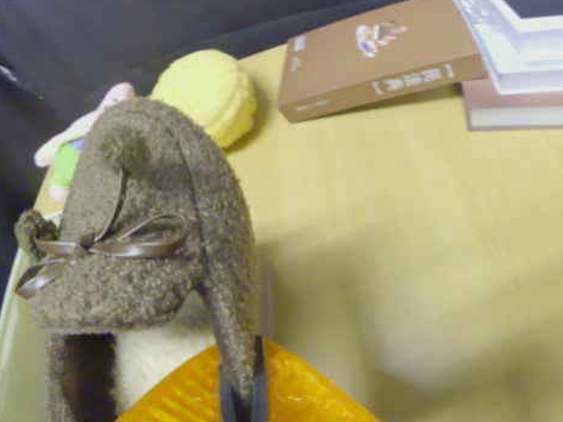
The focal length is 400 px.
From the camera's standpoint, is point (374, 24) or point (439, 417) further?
point (374, 24)

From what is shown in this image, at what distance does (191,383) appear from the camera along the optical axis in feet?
0.372

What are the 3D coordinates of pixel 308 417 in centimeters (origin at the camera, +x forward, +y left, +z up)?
(9.6, -0.9, -6.5)

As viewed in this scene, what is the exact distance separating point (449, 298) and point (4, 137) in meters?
0.969

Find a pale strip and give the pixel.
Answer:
(5, 372)

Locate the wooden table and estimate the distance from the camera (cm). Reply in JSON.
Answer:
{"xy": [506, 263], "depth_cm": 33.4}

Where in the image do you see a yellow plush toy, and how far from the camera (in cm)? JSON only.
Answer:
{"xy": [209, 93], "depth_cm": 47.8}

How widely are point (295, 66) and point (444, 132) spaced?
0.240m

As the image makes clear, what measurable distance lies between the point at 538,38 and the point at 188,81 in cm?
43.9

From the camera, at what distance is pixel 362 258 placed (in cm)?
39.5

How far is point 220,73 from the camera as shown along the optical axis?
49.3 cm

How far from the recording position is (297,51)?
552 mm

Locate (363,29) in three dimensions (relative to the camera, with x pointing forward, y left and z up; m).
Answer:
(0.499, -0.121, 0.290)

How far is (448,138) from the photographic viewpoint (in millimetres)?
424

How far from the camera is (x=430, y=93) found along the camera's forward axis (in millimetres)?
464

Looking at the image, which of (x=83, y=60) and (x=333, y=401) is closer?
(x=333, y=401)

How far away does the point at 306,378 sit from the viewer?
11.7 centimetres

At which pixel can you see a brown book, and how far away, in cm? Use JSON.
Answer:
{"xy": [379, 60], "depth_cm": 44.9}

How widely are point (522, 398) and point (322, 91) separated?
44.8 cm

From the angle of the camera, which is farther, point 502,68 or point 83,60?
point 83,60

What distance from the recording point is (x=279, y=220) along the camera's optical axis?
454mm

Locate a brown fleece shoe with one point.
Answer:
[148,227]
